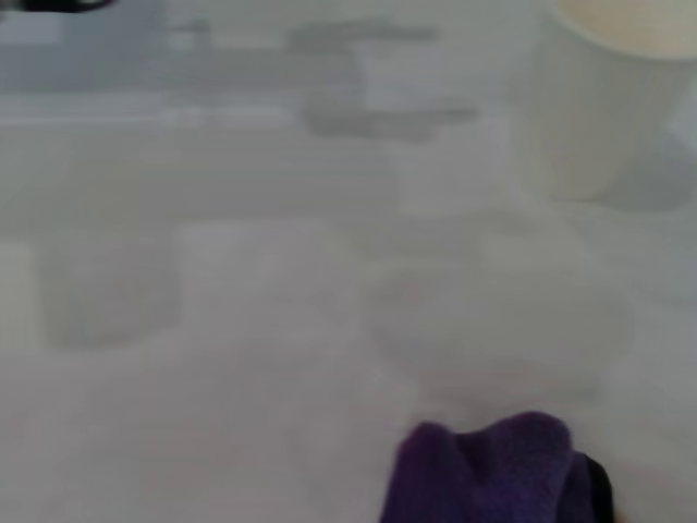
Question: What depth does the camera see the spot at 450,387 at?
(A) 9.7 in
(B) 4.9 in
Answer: A

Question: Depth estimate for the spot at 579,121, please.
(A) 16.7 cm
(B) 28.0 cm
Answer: B

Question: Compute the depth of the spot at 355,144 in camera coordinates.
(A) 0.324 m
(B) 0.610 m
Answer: A

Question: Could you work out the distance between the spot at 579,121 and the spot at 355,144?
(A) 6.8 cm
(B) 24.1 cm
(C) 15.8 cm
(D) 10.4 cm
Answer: D

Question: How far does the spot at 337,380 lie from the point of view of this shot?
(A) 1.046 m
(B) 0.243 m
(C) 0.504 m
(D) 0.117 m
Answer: B

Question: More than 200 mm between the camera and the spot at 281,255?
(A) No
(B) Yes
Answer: B

